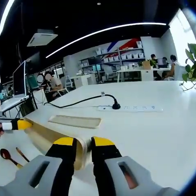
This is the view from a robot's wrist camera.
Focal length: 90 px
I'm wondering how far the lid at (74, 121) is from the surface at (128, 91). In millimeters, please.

415 mm

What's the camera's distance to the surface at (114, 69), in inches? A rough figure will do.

186 in

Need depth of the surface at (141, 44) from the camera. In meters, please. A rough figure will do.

3.61 m

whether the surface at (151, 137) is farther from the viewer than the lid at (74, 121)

no

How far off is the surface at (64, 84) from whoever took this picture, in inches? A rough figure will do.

109 in

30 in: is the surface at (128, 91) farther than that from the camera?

no

